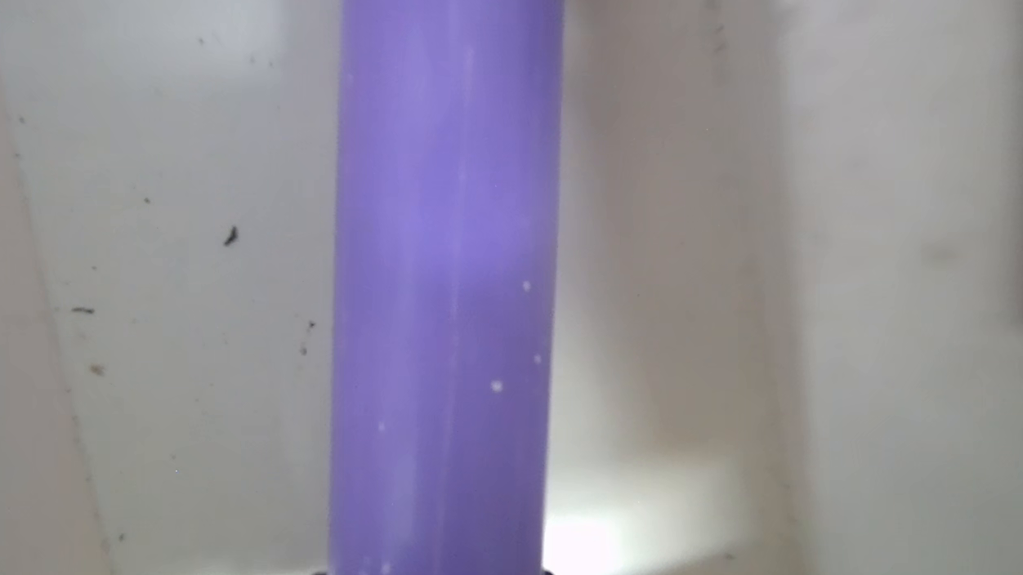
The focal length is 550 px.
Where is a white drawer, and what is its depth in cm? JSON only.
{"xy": [193, 152], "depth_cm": 11.4}
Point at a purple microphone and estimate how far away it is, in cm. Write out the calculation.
Position in the image: (446, 239)
Opposite edges: (334, 303), (553, 303)
Size in pixels = 553 − 334 = 219 px
Actual size ≈ 3.1 cm
Distance = focal length × actual size / size in pixels = 550 × 3.1 / 219 = 7.8 cm
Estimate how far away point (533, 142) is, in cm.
7.5
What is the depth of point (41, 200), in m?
0.109
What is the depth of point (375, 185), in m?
0.073
